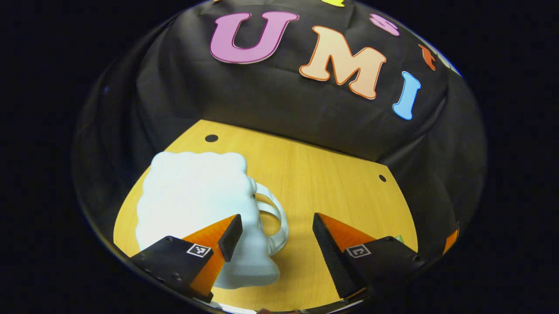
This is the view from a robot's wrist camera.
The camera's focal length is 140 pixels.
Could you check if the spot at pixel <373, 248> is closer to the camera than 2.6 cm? no
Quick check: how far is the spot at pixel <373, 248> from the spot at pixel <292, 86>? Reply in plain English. distance from the spot at pixel <373, 248> to the spot at pixel <292, 86> is roughly 54.2 cm
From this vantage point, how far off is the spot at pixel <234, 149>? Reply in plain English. From the viewpoint of this photo, the spot at pixel <234, 149> is 48.9 cm away.
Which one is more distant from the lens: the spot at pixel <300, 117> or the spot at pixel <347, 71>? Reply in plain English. Of the spot at pixel <300, 117> and the spot at pixel <347, 71>, the more remote from the camera is the spot at pixel <300, 117>.
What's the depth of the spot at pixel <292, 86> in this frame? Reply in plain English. The depth of the spot at pixel <292, 86> is 44.8 cm.
